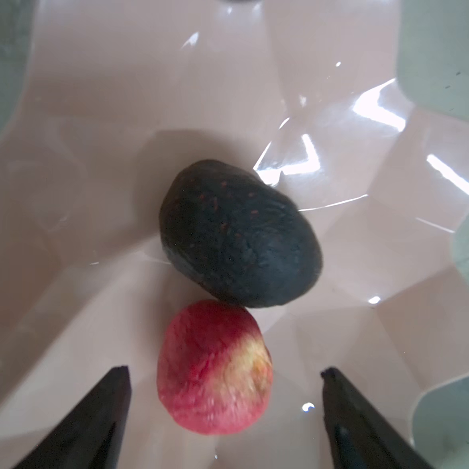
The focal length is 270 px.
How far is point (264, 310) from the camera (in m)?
0.17
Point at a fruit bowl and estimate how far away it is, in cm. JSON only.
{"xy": [288, 110], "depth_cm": 13.6}
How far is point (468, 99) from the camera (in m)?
0.22
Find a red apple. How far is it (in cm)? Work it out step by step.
Pixel: (213, 365)
Edges: (158, 358), (272, 378)
Apparent size = sqrt((272 - 158)^2 + (378 - 358)^2) = 116 px
Actual size ≈ 5.1 cm
Distance from the camera = focal length * actual size / apparent size = 270 * 5.1 / 116 = 11.9 cm
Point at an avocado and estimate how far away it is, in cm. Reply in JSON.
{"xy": [240, 243], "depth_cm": 10.4}
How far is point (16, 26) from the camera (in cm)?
12.1
